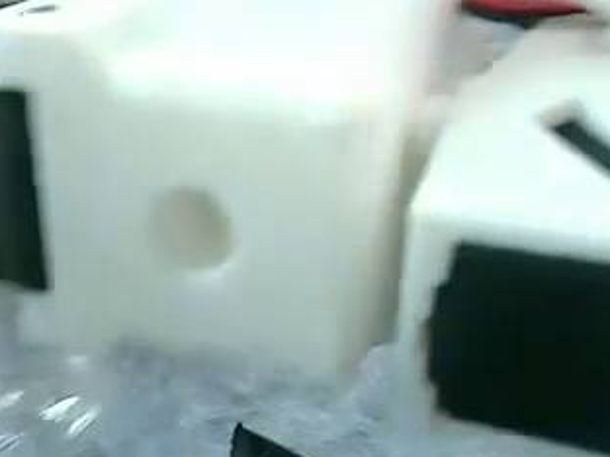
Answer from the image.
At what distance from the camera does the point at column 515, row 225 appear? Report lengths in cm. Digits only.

7.8

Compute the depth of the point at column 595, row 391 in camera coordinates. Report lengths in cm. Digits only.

8.0

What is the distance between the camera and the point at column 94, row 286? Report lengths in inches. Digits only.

3.8

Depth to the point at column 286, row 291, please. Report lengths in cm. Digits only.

8.8

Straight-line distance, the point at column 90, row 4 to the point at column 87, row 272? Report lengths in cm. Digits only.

2.9

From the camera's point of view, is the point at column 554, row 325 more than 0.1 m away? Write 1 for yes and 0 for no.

0

